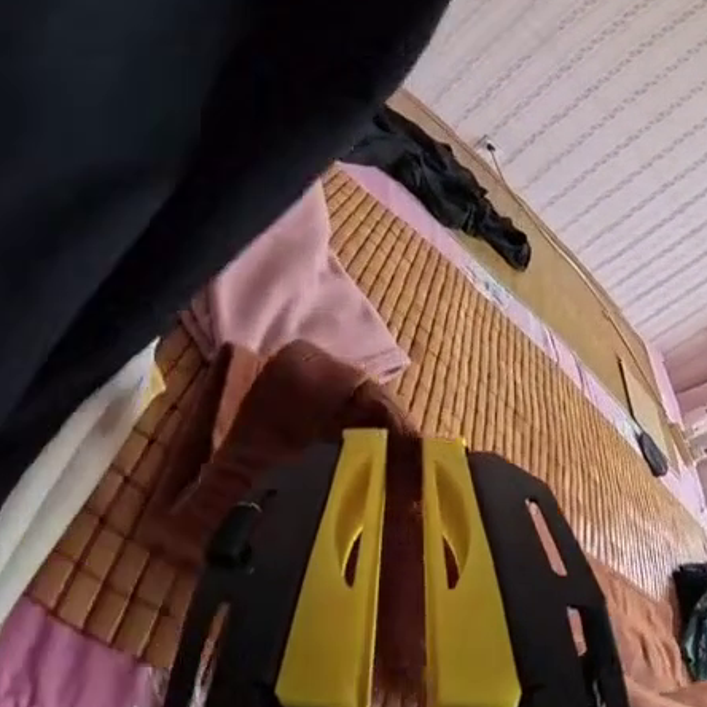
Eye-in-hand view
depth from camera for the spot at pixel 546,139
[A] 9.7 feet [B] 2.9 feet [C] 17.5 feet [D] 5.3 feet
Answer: D
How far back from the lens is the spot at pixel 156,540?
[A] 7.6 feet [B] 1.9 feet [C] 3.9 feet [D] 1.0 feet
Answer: D
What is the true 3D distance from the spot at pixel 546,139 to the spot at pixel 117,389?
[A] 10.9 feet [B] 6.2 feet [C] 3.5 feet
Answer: B
